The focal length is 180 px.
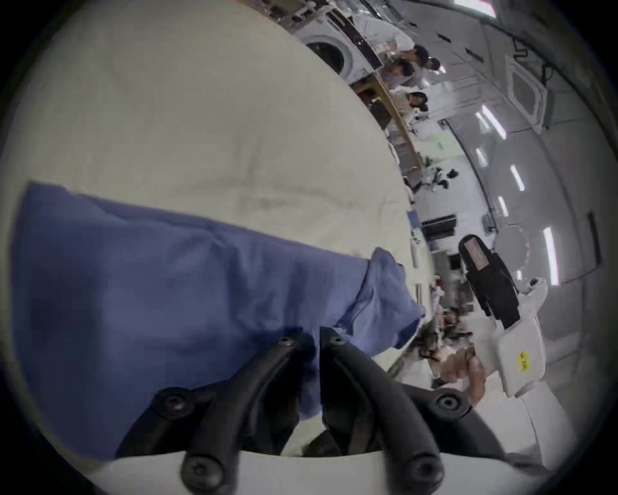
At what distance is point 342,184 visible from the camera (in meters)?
0.262

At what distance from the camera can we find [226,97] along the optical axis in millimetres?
125

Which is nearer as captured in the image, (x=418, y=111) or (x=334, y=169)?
(x=334, y=169)

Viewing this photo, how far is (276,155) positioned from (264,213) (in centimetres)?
6.8

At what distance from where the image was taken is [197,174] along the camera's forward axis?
103mm

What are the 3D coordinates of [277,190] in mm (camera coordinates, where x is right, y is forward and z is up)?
(-28, 157, 51)

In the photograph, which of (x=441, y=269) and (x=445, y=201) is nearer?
(x=441, y=269)

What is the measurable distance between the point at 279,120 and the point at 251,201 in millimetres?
123

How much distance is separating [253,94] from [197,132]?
0.329ft

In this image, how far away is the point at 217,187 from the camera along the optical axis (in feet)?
0.371

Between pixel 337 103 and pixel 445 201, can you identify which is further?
pixel 445 201

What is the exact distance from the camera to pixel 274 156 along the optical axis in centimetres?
16.2

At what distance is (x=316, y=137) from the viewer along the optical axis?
9.24 inches

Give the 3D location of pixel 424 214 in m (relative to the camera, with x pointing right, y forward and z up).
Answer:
(2.998, 4.130, 0.867)

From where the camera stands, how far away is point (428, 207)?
13.295ft

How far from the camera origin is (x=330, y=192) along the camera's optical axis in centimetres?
22.8

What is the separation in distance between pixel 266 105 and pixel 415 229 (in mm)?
930
